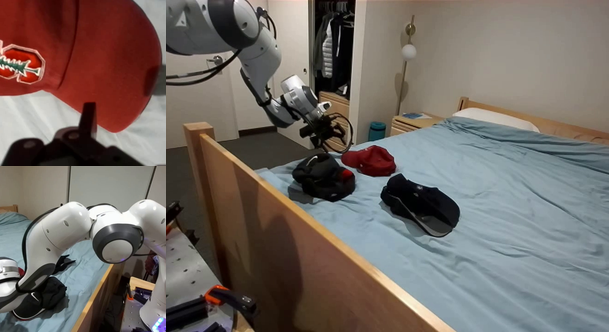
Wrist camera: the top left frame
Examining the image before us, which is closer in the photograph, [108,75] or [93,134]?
[93,134]

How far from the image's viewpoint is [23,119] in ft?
1.263

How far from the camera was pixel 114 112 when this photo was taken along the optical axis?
8.72 inches

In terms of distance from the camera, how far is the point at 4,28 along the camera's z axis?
0.207 m

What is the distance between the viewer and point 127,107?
21.6 cm

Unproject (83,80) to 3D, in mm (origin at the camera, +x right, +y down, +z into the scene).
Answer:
(1, -2, 216)

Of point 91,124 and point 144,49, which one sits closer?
point 91,124

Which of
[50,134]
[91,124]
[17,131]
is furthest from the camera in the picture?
[17,131]

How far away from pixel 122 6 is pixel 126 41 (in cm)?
2.7

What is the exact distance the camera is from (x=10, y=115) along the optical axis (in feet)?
1.330

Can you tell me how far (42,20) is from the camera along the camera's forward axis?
20.0 cm

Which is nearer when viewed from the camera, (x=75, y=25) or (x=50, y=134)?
(x=75, y=25)

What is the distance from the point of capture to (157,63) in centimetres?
19.3

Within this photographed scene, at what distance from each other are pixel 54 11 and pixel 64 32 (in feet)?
0.057

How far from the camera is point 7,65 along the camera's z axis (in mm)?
218

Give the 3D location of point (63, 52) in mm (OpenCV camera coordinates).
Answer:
(-15, -24, 206)

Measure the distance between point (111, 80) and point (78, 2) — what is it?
0.067 m

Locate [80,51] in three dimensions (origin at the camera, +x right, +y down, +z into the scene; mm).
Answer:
(-2, -26, 205)

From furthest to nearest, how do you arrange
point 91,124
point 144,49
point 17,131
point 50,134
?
point 17,131
point 50,134
point 144,49
point 91,124

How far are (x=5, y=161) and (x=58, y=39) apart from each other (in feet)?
0.396

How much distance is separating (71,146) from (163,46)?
11.7 cm

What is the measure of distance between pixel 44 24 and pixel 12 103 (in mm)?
213

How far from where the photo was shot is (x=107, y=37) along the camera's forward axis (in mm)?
197
